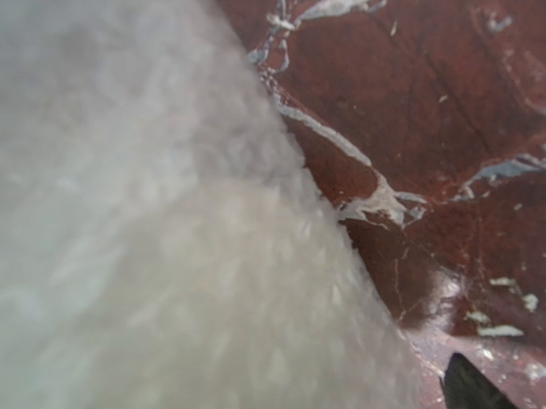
how far past the spot at pixel 512,406 is the spot at pixel 352,238, depth-wise
Reply in plain English.
About 4 cm.

i need the depth for the spot at pixel 274,42
Reply in plain English.
About 10 cm.

From the spot at pixel 332,93, how far is the spot at pixel 471,310? Reply in plain English.
8 cm or so.

distance camera the spot at pixel 517,200
Reply in plain English.
I'd say 7 cm.

distance camera the spot at pixel 332,93
Reply in plain English.
About 9 cm from the camera.

